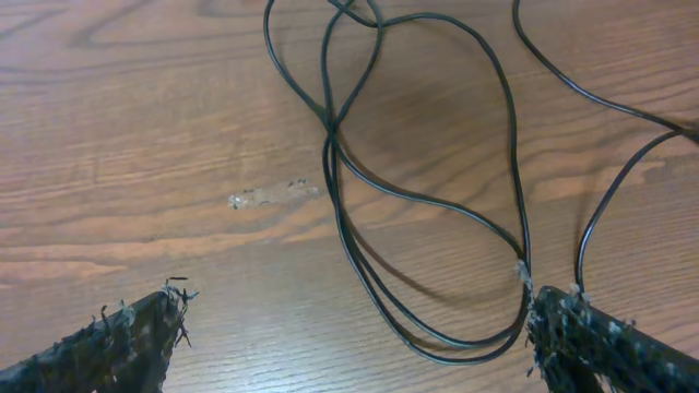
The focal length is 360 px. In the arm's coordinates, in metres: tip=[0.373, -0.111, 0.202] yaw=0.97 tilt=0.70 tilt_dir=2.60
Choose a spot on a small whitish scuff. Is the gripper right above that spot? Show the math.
Small whitish scuff: pixel (273, 197)
Going straight down, the gripper lands at: (358, 303)
Error right in the picture ≈ -0.076 m
Error up in the picture ≈ 0.092 m
Picture right, in the arm's axes = (cos(yaw), sin(yaw)) = (cos(0.97), sin(0.97)) = (0.565, 0.825)
Picture up, in the arm's axes = (-sin(yaw), cos(yaw)) = (-0.825, 0.565)
Move = error right × picture right + error up × picture up = -0.076 × (0.565, 0.825) + 0.092 × (-0.825, 0.565) = (-0.119, -0.011) m
New position = tip + move = (0.373, -0.111) + (-0.119, -0.011) = (0.254, -0.122) m
Length of the move = √((-0.119)² + (-0.011)²) = 0.120 m
Lined up (within 0.02 m)? 0.120 ≥ 0.02, so no
